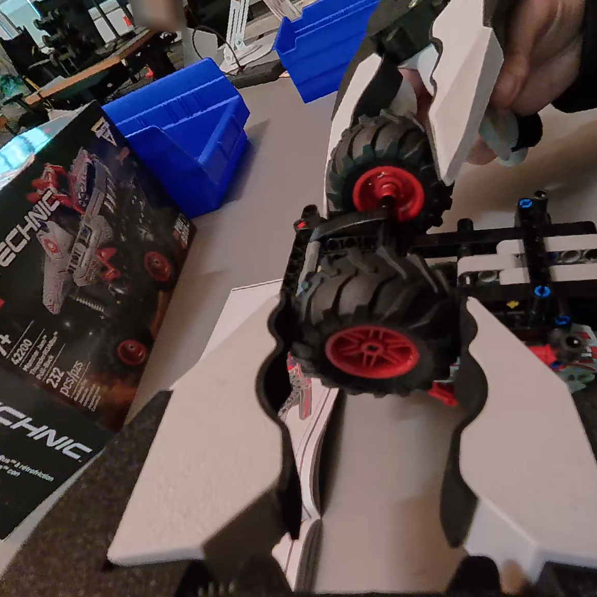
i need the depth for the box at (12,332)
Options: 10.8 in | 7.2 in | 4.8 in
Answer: 10.8 in
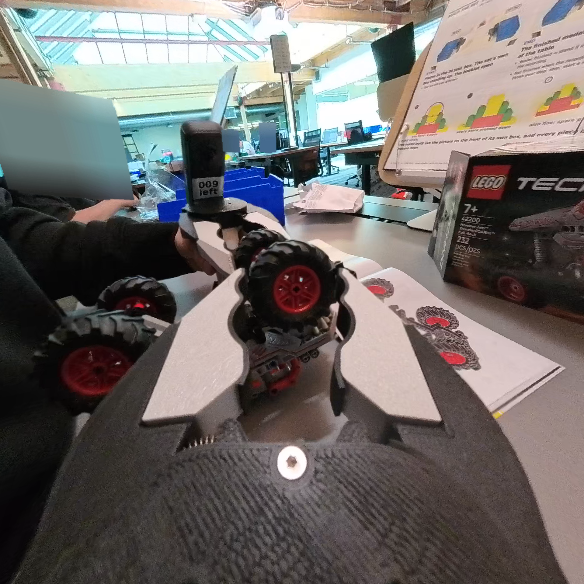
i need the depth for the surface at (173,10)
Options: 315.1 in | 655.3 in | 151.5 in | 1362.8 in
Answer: 151.5 in
